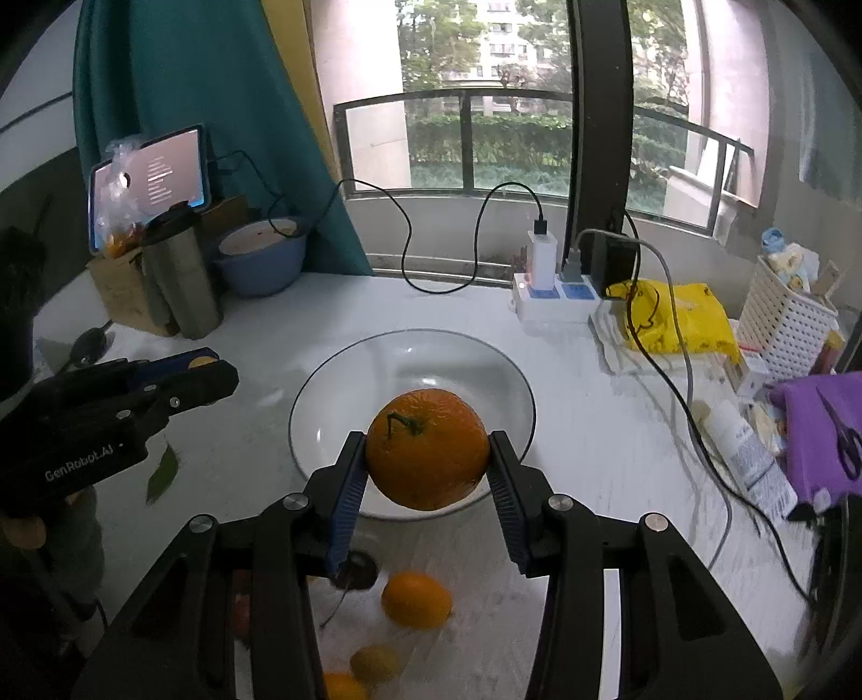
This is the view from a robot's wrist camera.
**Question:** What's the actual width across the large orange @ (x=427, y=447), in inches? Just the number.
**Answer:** 1.6

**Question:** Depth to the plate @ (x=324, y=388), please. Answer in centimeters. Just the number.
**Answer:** 26.2

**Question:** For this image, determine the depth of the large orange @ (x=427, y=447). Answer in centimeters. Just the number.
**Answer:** 9.6

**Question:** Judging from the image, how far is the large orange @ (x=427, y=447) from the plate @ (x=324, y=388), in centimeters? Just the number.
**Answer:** 18.6

